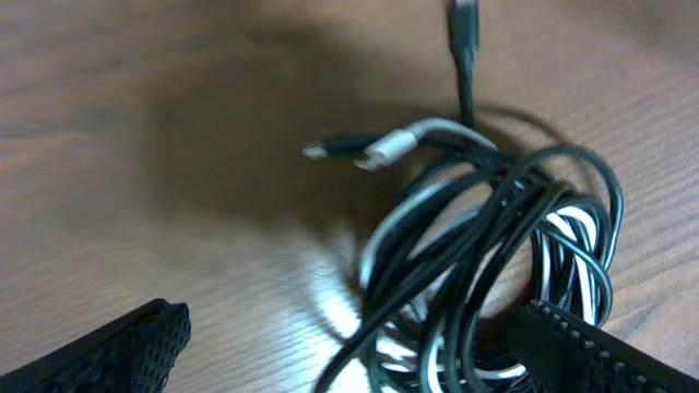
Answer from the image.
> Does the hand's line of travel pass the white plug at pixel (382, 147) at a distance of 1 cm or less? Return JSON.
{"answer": false}
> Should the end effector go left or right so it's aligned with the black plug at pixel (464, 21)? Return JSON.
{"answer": "right"}
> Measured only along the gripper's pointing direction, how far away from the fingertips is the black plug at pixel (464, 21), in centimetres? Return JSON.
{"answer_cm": 10.2}
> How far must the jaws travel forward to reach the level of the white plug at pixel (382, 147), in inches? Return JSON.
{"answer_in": 2.9}
